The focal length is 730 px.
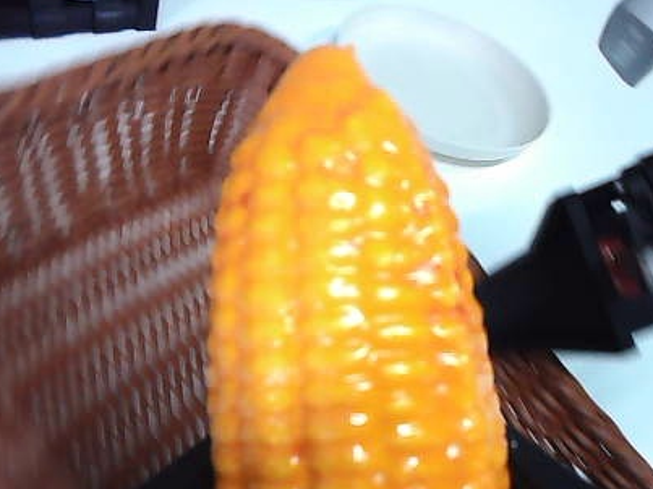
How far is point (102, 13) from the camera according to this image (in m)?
0.58

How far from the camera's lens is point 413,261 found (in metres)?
0.10

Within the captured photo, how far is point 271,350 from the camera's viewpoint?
0.10m

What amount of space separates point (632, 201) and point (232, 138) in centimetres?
21.9

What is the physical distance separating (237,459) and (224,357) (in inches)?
0.55

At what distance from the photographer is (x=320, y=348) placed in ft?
0.31

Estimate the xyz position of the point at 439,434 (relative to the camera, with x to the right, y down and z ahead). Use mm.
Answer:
(15, 24, 92)

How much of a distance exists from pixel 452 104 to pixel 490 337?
0.39 metres

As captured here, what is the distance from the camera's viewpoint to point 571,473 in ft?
0.34

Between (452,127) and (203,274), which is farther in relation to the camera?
(452,127)

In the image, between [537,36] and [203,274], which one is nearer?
[203,274]

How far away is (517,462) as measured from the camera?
0.353 ft

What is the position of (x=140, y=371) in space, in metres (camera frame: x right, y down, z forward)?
(-0.081, 0.055, 0.321)

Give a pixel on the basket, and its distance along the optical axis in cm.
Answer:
(42, 266), 33.7 cm

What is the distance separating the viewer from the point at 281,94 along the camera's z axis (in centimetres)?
11.6

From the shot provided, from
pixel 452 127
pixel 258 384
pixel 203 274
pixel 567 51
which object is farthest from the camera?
pixel 567 51

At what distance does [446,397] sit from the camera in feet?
0.31

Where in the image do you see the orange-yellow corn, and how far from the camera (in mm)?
[354, 394], 92 mm

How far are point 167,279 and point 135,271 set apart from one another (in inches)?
0.59
